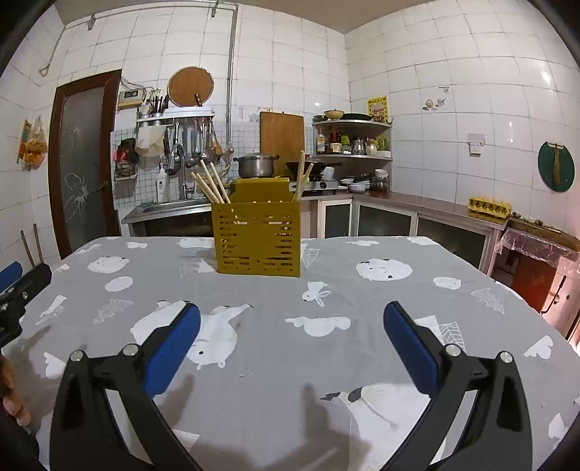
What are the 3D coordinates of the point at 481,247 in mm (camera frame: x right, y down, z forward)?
(1000, 49, 851)

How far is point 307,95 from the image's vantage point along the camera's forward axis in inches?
72.56

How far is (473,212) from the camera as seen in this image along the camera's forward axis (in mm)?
1049

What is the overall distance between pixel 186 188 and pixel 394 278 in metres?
1.475

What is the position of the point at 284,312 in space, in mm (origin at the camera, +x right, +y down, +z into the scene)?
(-9, 99, 286)

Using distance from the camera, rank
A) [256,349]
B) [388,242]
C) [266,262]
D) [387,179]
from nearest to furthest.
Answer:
[256,349]
[266,262]
[388,242]
[387,179]

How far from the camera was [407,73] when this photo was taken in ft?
4.618

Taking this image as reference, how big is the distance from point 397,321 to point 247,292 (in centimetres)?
27.3

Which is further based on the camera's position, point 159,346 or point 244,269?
point 244,269

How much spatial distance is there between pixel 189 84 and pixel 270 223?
5.459ft

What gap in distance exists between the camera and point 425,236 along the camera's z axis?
1182 mm

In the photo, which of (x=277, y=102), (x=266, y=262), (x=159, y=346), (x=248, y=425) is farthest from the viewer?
(x=277, y=102)

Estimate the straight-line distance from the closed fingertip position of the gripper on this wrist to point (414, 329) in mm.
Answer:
73

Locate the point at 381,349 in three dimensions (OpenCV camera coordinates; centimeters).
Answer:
(9.9, 12.2, 20.8)

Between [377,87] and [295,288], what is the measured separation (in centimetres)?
228.9

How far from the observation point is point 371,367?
186 millimetres

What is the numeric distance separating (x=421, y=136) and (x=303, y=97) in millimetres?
1144

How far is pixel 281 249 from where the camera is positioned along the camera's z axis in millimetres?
378

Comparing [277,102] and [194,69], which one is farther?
[277,102]

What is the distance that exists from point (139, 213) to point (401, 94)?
226.3 centimetres

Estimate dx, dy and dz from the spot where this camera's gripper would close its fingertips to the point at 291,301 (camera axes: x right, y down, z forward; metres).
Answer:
(0.001, 0.054, 0.183)

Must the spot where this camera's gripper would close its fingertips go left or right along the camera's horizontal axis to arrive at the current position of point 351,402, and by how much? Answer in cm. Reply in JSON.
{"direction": "right", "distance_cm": 5.1}

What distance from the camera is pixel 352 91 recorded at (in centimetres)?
203.4

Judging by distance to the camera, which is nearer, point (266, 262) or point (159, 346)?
point (159, 346)

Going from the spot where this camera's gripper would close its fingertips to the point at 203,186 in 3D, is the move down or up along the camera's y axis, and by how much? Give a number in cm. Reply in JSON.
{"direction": "up", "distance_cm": 12.3}

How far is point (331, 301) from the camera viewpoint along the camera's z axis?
1.012 feet

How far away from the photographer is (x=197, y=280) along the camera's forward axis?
0.364 metres
